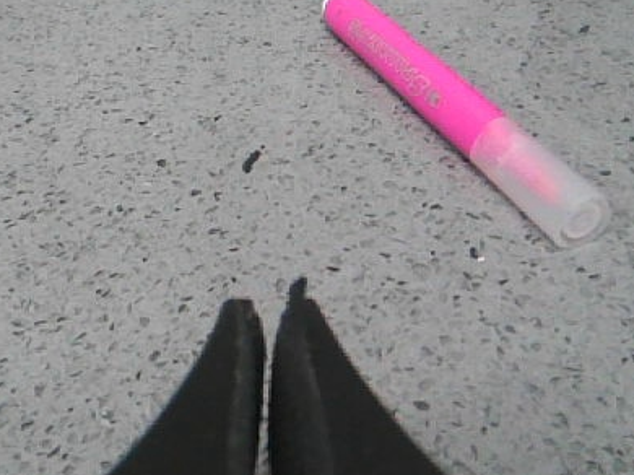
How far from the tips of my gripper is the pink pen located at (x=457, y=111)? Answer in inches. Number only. 4.8
